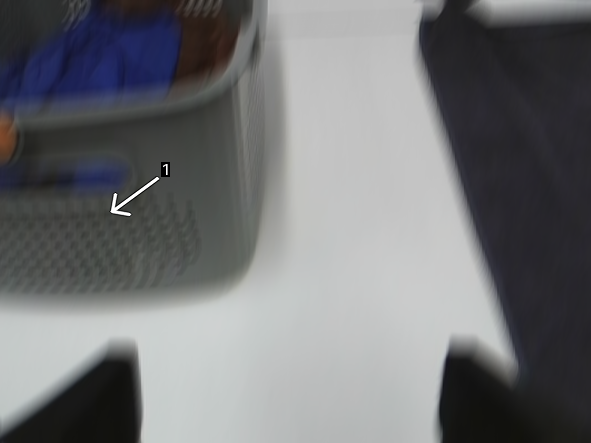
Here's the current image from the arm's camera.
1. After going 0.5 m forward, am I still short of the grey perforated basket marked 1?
no
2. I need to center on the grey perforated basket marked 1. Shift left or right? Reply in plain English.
Should be left.
